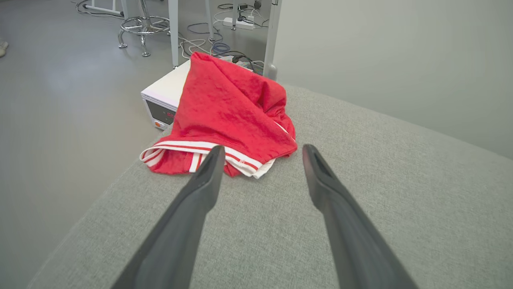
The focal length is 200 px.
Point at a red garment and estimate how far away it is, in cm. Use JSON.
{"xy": [230, 115], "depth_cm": 23.9}
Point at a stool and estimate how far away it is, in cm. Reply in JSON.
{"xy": [143, 28], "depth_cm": 107.7}
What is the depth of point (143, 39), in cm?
106.0
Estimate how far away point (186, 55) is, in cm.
111.8
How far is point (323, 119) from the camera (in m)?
0.33
